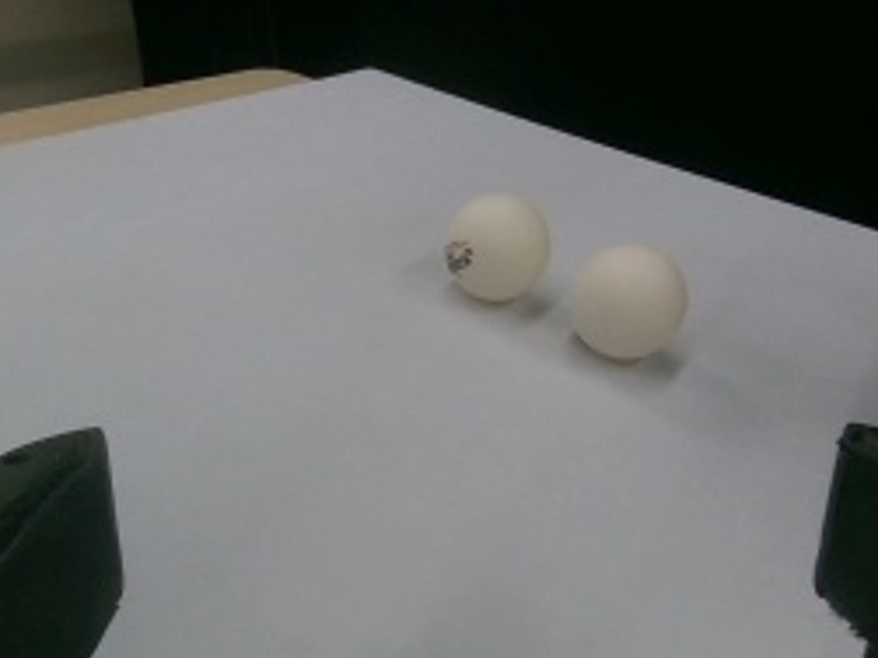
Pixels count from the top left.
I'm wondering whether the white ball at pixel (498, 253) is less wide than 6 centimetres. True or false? True.
